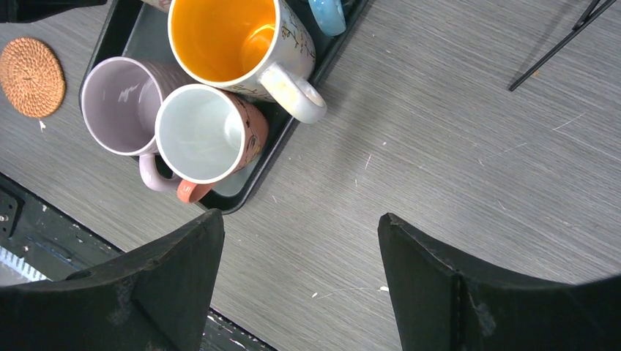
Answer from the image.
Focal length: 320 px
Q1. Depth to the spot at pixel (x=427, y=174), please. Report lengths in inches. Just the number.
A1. 12.8

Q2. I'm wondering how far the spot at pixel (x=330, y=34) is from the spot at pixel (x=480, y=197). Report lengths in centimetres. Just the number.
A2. 21.7

